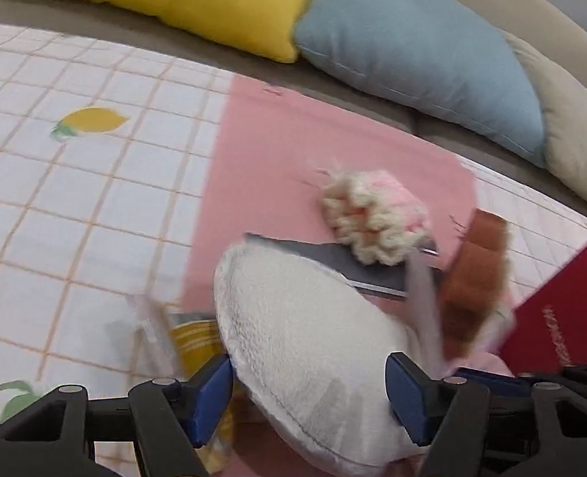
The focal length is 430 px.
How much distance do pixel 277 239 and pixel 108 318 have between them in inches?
5.38

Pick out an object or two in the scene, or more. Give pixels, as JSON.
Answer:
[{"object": "white mitt", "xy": [306, 336]}]

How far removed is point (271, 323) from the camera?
0.173 metres

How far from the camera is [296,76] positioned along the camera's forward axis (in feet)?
1.687

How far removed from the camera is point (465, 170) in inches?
19.55

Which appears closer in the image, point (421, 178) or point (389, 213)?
point (389, 213)

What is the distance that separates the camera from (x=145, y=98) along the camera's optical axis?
373mm

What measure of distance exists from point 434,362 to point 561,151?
517 mm

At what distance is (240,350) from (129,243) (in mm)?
149

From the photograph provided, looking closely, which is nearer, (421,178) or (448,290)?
(448,290)

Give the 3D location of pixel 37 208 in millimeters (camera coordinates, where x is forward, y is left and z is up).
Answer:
(255, 175, 23)

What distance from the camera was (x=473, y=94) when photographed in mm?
534

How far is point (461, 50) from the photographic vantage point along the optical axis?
1.780 feet

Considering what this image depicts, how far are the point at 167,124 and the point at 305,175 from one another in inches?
5.16

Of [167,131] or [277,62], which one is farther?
[277,62]

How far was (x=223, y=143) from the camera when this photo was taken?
368 millimetres

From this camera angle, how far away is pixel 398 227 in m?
0.314

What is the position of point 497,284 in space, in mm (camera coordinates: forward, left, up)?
(240, -124, -27)
